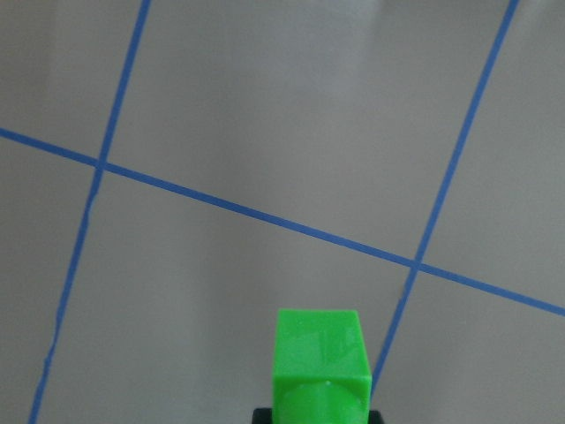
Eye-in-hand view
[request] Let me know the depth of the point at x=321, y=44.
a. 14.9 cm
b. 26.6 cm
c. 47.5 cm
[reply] c.
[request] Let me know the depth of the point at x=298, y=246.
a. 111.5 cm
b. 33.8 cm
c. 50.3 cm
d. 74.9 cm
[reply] c.
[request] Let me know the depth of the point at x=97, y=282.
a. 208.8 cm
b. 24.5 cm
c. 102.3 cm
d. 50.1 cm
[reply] d.
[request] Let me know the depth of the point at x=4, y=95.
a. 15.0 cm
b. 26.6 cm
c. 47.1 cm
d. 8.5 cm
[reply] c.
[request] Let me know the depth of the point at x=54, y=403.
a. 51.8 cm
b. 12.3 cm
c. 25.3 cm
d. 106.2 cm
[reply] a.
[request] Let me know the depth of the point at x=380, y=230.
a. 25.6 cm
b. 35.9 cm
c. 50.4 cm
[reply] c.
